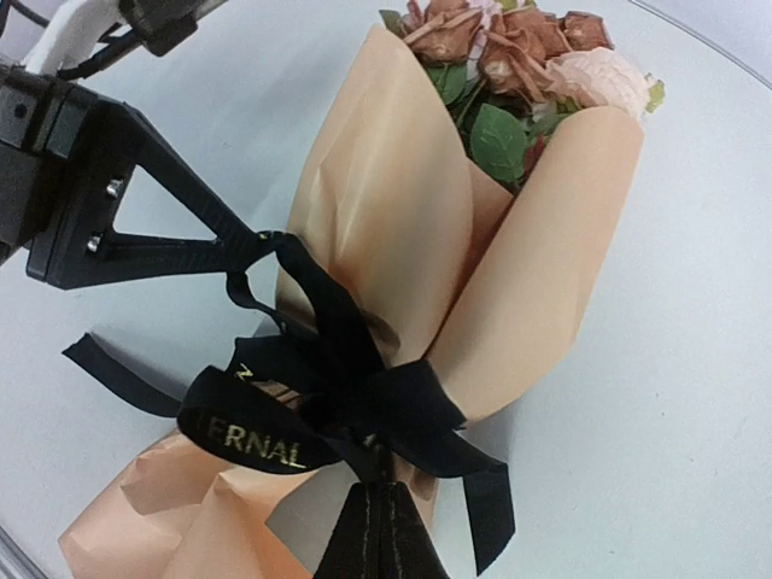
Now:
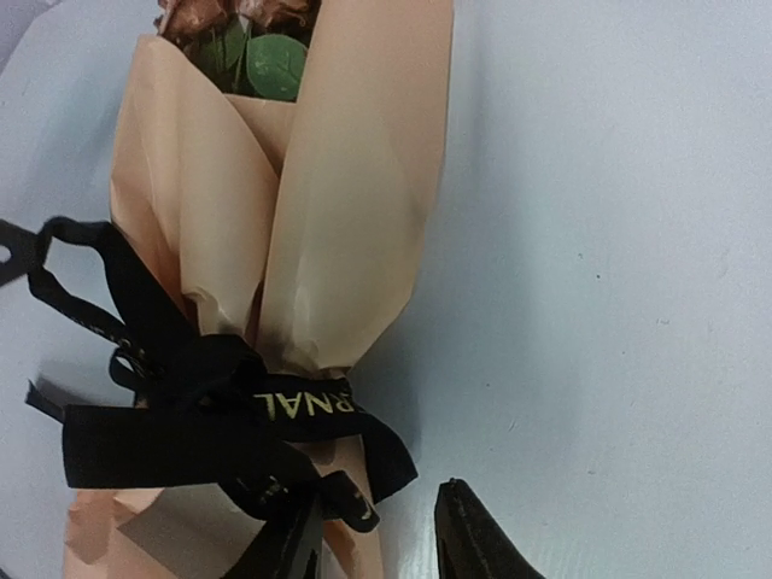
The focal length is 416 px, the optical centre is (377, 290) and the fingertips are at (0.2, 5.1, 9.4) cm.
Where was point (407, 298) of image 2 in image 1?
[527, 389]
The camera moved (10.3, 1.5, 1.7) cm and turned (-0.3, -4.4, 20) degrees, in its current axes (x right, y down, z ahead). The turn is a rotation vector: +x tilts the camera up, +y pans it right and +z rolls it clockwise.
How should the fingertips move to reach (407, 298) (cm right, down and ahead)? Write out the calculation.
In image 1: (527, 389)
Lens distortion: too large to triangulate
Depth by eye ≈ 16.7 cm
Right of the camera = (x − centre x) × depth ÷ focal length = (407 − 377) × 16.7 ÷ 416 = 1.2 cm
Down from the camera = (y − centre y) × depth ÷ focal length = (298 − 290) × 16.7 ÷ 416 = 0.3 cm
From the fingertips = (right, down, depth) − fingertips = (1.2, 0.3, 16.7) − (0.2, 5.1, 9.4) = (1.0, -4.8, 7.3) cm
Would closing now pinch that exact spot? no
